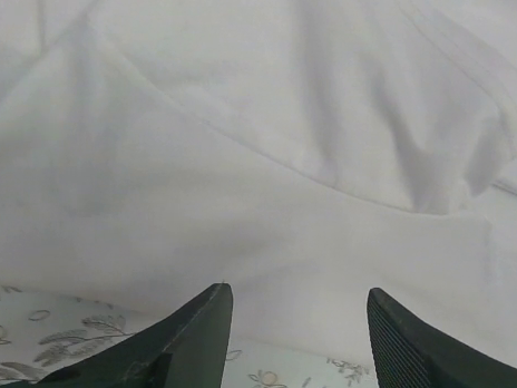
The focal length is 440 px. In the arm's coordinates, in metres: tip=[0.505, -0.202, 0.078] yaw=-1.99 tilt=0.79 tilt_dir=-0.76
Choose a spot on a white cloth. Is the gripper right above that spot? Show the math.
White cloth: pixel (257, 132)
Going straight down, the gripper lands at: (257, 264)
Offset right in the image ≈ 0.000 m
Offset up in the image ≈ 0.060 m
Image right, in the arm's axes = (cos(yaw), sin(yaw)) = (cos(-1.99), sin(-1.99)) = (-0.407, -0.913)
Image up, in the arm's axes = (-sin(yaw), cos(yaw)) = (0.913, -0.407)
Move = offset right × image right + offset up × image up = 0.000 × (-0.407, -0.913) + 0.060 × (0.913, -0.407) = (0.055, -0.024) m
Target = tip + move = (0.505, -0.202) + (0.055, -0.024) = (0.560, -0.226) m
Distance to move = √(0.055² + (-0.024)²) = 0.060 m
Lined up (within 0.02 m)? 0.060 ≥ 0.02, so no
